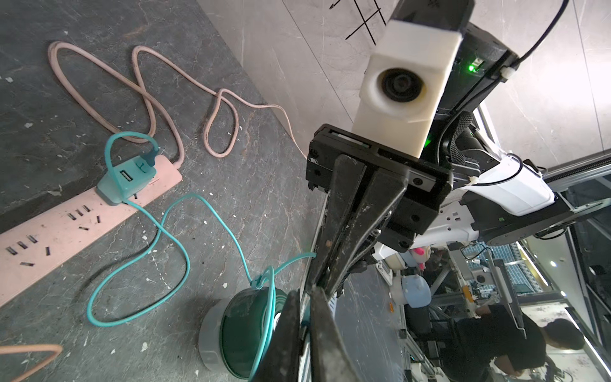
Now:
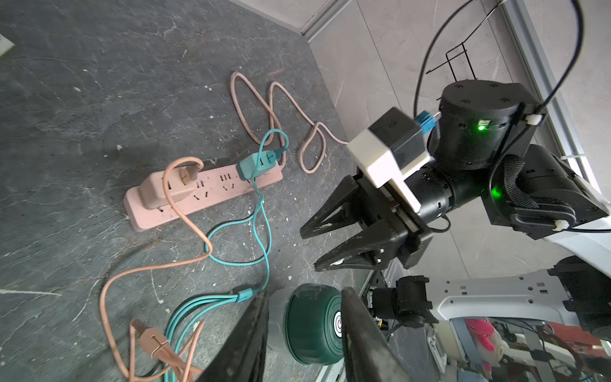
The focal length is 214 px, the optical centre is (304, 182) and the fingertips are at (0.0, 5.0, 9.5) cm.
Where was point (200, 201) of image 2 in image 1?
[37, 266]
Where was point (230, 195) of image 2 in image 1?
[99, 232]
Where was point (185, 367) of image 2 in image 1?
out of view
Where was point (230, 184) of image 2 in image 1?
[93, 218]
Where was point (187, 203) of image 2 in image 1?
[10, 281]
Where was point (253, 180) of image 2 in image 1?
[133, 198]
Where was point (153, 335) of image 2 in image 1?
out of view
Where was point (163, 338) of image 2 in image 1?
out of view
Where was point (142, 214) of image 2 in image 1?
out of view
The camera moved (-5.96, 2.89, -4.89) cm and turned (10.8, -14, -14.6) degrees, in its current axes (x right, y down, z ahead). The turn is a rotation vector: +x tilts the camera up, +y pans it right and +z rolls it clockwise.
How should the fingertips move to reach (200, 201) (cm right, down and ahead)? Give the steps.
Match in image 1: (37, 266)
Lens distortion: small
Corrected for the turn = (37, 266) rotated by (-10.8, 14, 14.6) degrees = (117, 236)
Shift in x = 117 - 200 = -83 px
Pixels from centre = 117 - 304 = -187 px
Depth = (focal length * move right - pixels from centre * move ahead) / shift = (214 * (-5.96) - (-187) * (-4.89)) / (-83) = (-1275.44 - 914.43) / (-83) = -2189.87 / (-83) = 26.4 cm
Right of the camera ~ -12.9 cm
Down from the camera ~ 2.2 cm
From the fingertips = (right, down, depth) - fingertips = (-12.9, 2.2, 26.4) - (0.0, 5.0, 9.5) = (-12.9, -2.8, 16.9) cm
Between the fingers? no
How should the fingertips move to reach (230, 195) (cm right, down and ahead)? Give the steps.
Match in image 1: (99, 232)
Lens distortion: small
Corrected for the turn = (99, 232) rotated by (-10.8, 14, 14.6) degrees = (167, 222)
Shift in x = 167 - 230 = -63 px
Pixels from centre = 167 - 304 = -137 px
Depth = (focal length * move right - pixels from centre * move ahead) / shift = (214 * (-5.96) - (-137) * (-4.89)) / (-63) = (-1275.44 - 669.93) / (-63) = -1945.37 / (-63) = 30.9 cm
Right of the camera ~ -10.7 cm
Down from the camera ~ 1.7 cm
From the fingertips = (right, down, depth) - fingertips = (-10.7, 1.7, 30.9) - (0.0, 5.0, 9.5) = (-10.7, -3.3, 21.4) cm
Between the fingers? no
